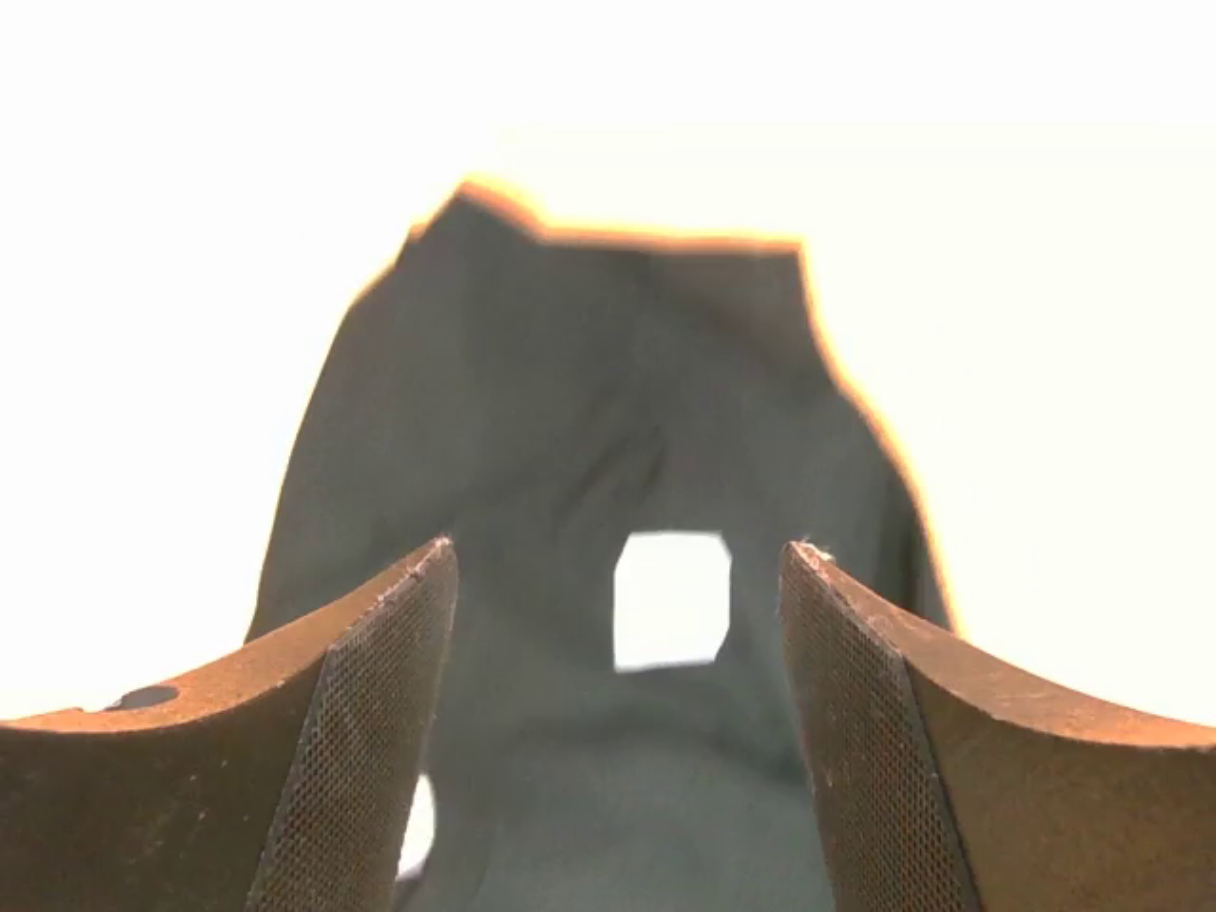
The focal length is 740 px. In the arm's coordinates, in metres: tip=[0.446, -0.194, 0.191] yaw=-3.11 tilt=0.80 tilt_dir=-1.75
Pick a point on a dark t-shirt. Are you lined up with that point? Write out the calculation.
Dark t-shirt: pixel (534, 399)
Going straight down, the gripper lands at: (533, 474)
Offset right in the image: about 0.000 m
Offset up in the image: about 0.032 m
Image right, in the arm's axes = (cos(yaw), sin(yaw)) = (cos(-3.11), sin(-3.11)) = (-1.000, -0.032)
Image up, in the arm's axes = (-sin(yaw), cos(yaw)) = (0.032, -1.000)
Move = offset right * image right + offset up * image up = 0.000 * (-1.000, -0.032) + 0.032 * (0.032, -1.000) = (0.001, -0.032) m
New position = tip + move = (0.446, -0.194) + (0.001, -0.032) = (0.447, -0.226) m
Length of the move = sqrt(0.001^2 + (-0.032)^2) = 0.032 m
Lined up (within 0.02 m)? 0.032 >= 0.02, so no
